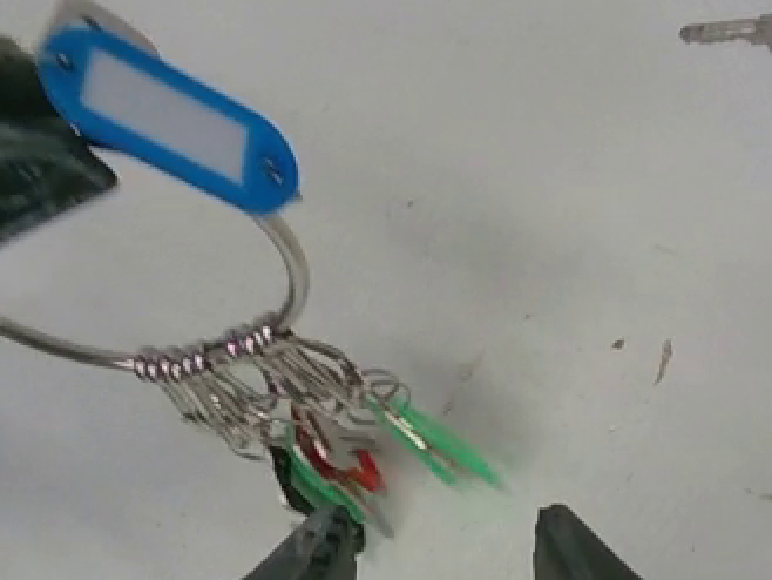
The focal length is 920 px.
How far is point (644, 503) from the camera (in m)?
0.269
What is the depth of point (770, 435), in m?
0.261
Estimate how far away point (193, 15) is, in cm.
47.2
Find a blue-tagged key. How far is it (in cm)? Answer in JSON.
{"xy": [125, 99], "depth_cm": 15.1}
